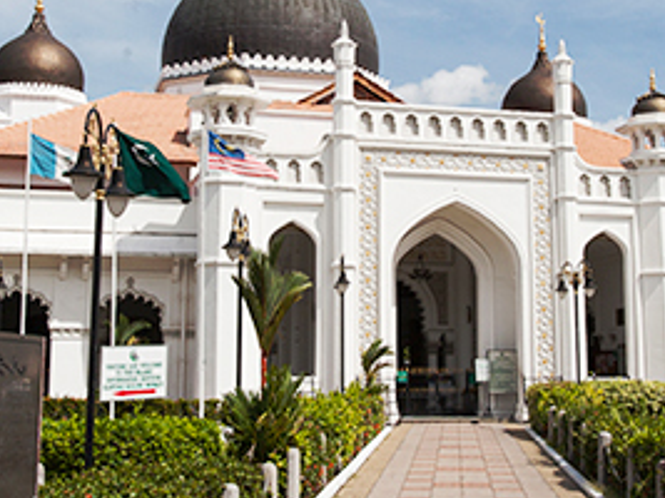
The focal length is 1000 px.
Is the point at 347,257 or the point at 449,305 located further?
the point at 449,305

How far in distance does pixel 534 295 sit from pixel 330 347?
5.20m

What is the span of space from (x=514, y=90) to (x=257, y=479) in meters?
25.9

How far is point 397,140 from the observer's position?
78.4 ft

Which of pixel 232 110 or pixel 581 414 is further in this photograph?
pixel 232 110

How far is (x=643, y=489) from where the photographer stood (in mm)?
10109

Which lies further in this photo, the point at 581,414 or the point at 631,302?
the point at 631,302

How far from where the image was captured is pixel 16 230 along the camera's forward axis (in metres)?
24.0

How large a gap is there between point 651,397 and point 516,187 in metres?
6.33

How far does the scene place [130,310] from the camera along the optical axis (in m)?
26.5

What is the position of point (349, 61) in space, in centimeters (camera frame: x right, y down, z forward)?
(42, -447, 2344)

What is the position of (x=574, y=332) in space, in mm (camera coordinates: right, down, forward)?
(5698, 1954, 23494)

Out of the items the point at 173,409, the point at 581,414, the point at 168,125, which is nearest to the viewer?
the point at 581,414

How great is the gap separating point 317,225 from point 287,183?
122 cm

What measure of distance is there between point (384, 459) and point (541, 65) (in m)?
20.4

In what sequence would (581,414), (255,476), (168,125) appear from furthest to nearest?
1. (168,125)
2. (581,414)
3. (255,476)

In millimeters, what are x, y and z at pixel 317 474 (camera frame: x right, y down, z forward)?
(-180, 2766, 12418)

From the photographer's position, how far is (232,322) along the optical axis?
72.5 feet

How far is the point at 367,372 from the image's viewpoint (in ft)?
73.3

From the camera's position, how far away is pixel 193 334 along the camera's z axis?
2449cm

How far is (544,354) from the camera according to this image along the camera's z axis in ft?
78.7

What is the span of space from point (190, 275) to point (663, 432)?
15.6 metres

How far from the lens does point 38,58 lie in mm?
33342
